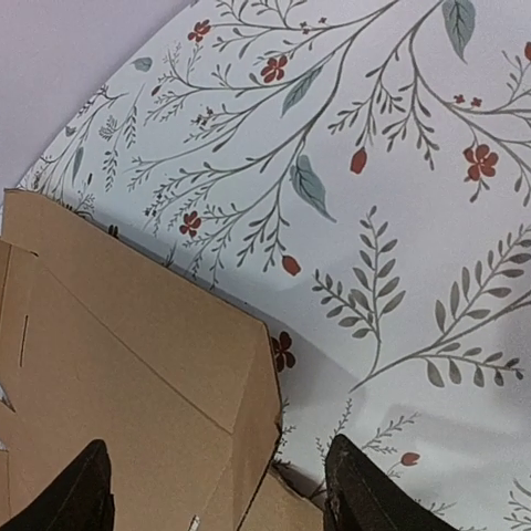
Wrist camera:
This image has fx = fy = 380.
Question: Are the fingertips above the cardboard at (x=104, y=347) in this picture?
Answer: no

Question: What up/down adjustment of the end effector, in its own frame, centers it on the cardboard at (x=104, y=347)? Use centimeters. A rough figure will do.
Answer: 6 centimeters down

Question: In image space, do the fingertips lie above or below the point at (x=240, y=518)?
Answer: above

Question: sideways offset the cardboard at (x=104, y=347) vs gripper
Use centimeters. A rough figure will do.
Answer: 7 centimeters left

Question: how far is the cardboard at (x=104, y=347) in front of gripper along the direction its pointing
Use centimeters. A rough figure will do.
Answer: 13 centimeters

